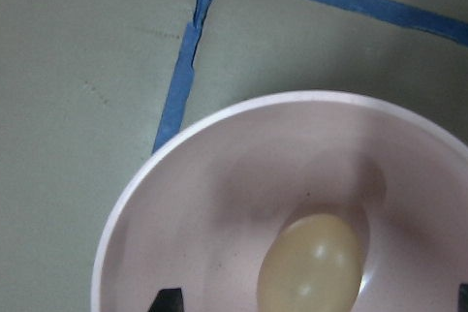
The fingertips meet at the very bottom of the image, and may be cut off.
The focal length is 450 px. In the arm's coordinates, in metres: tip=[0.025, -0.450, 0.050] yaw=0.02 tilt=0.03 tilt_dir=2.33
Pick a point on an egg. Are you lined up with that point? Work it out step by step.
Egg: pixel (311, 268)
Spot straight below the gripper: (315, 274)
Error right in the picture ≈ -0.002 m
Error up in the picture ≈ 0.002 m
Picture right, in the arm's axes = (cos(yaw), sin(yaw)) = (cos(0.02), sin(0.02)) = (1.000, 0.020)
Picture up, in the arm's axes = (-sin(yaw), cos(yaw)) = (-0.020, 1.000)
Move = error right × picture right + error up × picture up = -0.002 × (1.000, 0.020) + 0.002 × (-0.020, 1.000) = (-0.002, 0.002) m
Target = tip + move = (0.025, -0.450) + (-0.002, 0.002) = (0.023, -0.448) m
Length of the move = √((-0.002)² + 0.002²) = 0.003 m
Lined up (within 0.02 m)? 0.003 < 0.02, so yes
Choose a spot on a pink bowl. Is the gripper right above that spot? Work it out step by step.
Pink bowl: pixel (195, 223)
Spot straight below the gripper: (315, 274)
Error right in the picture ≈ -0.052 m
Error up in the picture ≈ 0.018 m
Picture right, in the arm's axes = (cos(yaw), sin(yaw)) = (cos(0.02), sin(0.02)) = (1.000, 0.020)
Picture up, in the arm's axes = (-sin(yaw), cos(yaw)) = (-0.020, 1.000)
Move = error right × picture right + error up × picture up = -0.052 × (1.000, 0.020) + 0.018 × (-0.020, 1.000) = (-0.052, 0.017) m
Target = tip + move = (0.025, -0.450) + (-0.052, 0.017) = (-0.027, -0.433) m
Length of the move = √((-0.052)² + 0.017²) = 0.055 m
Lined up (within 0.02 m)? 0.055 ≥ 0.02, so no
